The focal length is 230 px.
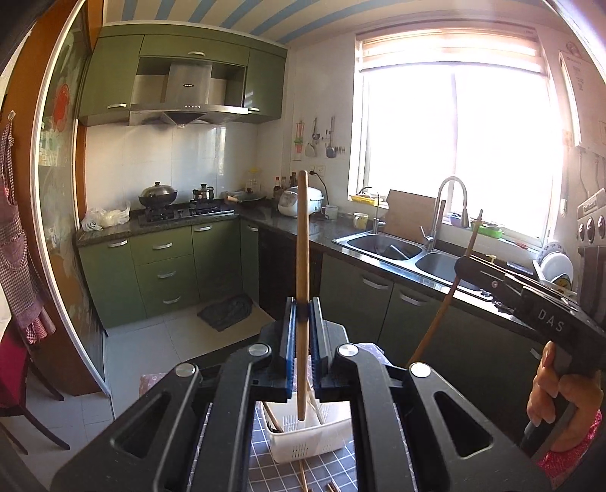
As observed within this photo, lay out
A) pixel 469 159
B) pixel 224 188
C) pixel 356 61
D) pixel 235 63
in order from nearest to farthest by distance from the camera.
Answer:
pixel 469 159
pixel 356 61
pixel 235 63
pixel 224 188

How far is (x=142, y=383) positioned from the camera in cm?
38.1

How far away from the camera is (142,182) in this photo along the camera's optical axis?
158.3 cm

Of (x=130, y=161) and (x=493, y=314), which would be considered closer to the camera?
(x=493, y=314)

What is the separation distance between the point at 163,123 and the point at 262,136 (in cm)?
100.2

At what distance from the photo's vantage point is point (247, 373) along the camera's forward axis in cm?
6.5

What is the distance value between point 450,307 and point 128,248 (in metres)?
1.774

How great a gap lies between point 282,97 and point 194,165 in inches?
40.34

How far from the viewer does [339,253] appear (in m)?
1.051

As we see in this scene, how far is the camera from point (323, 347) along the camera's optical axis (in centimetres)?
8.4

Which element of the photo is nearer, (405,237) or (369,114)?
(405,237)

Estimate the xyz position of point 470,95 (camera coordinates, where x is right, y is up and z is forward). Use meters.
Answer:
(1.002, 0.904, 0.868)

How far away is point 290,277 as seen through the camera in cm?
140.0

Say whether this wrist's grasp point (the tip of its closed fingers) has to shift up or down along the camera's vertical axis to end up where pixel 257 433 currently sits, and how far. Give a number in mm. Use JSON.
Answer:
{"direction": "down", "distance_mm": 310}

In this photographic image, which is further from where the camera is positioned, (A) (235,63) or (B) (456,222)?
(A) (235,63)

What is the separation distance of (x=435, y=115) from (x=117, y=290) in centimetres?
239.9

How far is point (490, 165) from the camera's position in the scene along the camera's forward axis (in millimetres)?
926

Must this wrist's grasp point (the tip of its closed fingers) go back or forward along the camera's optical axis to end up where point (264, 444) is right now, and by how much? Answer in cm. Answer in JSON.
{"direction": "forward", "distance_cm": 17.5}

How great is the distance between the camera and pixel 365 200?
1.514 meters

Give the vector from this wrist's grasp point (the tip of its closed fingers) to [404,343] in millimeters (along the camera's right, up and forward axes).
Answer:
(439, -369, 730)

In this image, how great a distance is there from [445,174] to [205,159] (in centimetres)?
194.5

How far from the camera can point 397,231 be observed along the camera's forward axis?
4.315 ft

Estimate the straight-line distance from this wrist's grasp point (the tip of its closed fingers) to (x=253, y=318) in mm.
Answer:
1782

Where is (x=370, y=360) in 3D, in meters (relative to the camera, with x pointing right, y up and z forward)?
(0.025, -0.040, 0.074)

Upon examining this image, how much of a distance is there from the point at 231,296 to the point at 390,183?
1568 millimetres

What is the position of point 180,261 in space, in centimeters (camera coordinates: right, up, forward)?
(-87.4, -9.8, 153.6)

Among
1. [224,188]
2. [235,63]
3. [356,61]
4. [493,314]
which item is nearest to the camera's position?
[493,314]
